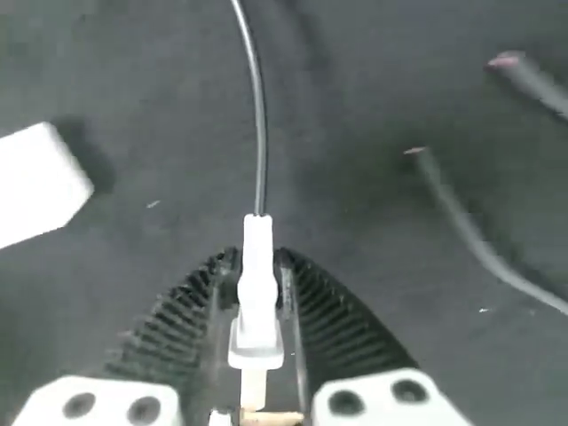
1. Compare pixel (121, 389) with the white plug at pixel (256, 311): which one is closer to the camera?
pixel (121, 389)
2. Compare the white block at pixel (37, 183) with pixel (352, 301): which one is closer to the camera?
pixel (352, 301)
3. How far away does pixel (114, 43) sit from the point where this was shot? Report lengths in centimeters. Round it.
12
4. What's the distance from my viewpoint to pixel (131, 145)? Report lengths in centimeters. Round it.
14
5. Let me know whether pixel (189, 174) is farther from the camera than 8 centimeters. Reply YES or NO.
YES
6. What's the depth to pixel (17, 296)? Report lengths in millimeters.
185
